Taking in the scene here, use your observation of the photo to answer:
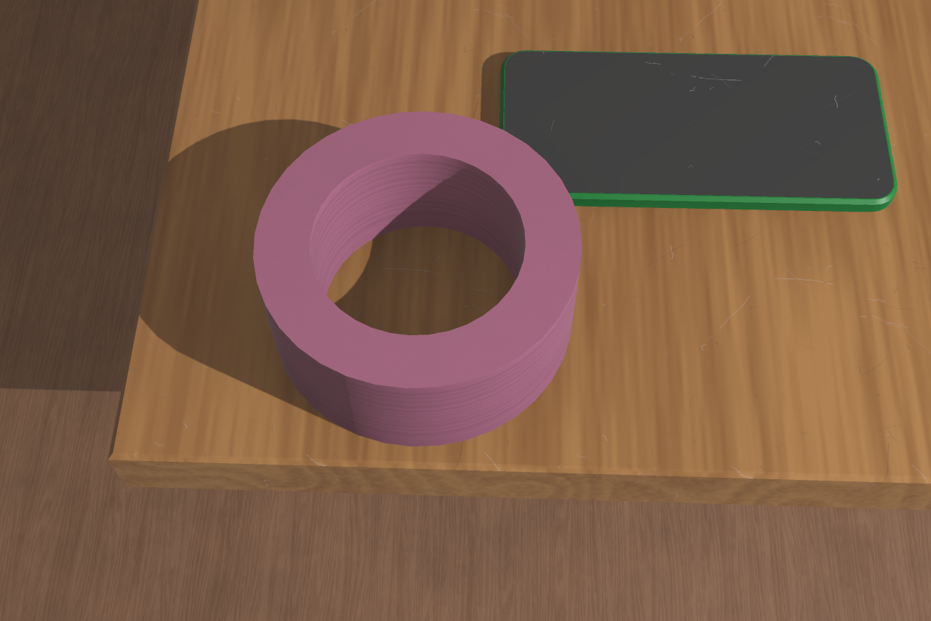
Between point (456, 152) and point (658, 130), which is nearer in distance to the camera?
point (456, 152)

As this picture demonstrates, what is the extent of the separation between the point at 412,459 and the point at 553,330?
0.236 feet

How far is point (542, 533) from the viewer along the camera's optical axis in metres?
1.168

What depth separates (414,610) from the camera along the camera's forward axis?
113.2 cm

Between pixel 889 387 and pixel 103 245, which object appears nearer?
pixel 889 387

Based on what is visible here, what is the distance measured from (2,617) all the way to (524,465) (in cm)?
85.3

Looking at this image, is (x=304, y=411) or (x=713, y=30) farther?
(x=713, y=30)

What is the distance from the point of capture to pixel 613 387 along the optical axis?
1.500 ft

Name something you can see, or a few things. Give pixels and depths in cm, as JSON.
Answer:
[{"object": "phone", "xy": [704, 129], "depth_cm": 50.6}]

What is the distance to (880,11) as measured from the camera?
549 millimetres

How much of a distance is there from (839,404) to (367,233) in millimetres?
191

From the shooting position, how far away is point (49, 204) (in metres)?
1.360

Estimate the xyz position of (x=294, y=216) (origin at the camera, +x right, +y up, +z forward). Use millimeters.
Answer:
(-61, 34, 438)

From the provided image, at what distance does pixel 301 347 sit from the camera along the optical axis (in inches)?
16.22

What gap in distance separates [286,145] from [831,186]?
22.3 centimetres

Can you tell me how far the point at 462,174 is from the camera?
45.7 cm

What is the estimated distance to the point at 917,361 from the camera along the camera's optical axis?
1.515ft

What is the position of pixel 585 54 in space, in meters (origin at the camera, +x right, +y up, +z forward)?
(0.051, 0.110, 0.527)
